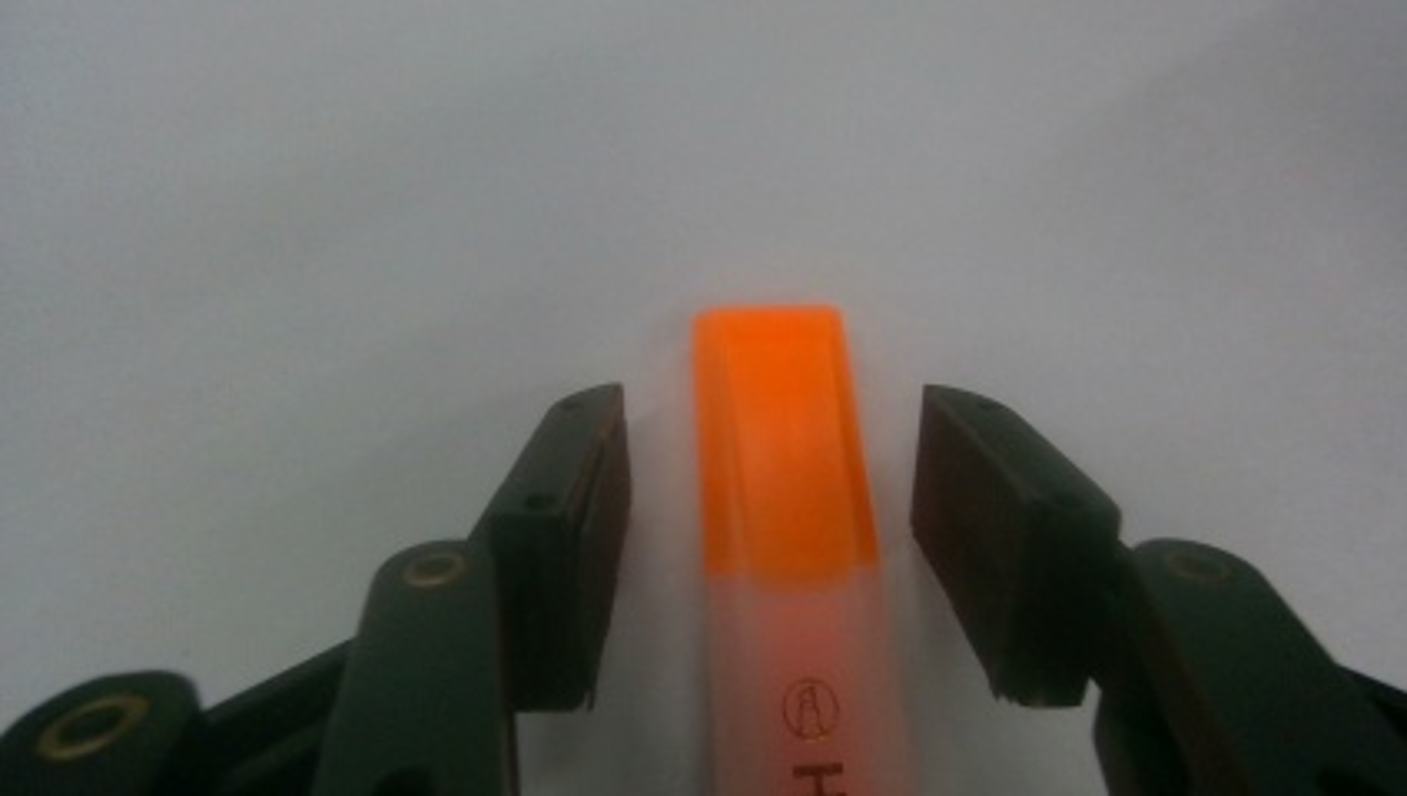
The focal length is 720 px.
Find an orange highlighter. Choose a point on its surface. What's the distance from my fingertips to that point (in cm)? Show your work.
Where the fingertips would meet: at (765, 445), depth ≈ 11.4 cm
Orange highlighter: at (808, 711), depth ≈ 9.2 cm
Ahead = object depth - fingertip depth = 9.2 - 11.4 = -2.2 cm
Right of the fingertips ≈ 0.4 cm
Down from the fingertips ≈ 3.3 cm
Total distance = √(ahead² + right² + down²) = √((-2.2)² + 0.4² + 3.3²) = 4.0 cm
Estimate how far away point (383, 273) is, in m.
0.123
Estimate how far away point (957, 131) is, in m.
0.143
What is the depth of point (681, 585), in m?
0.109
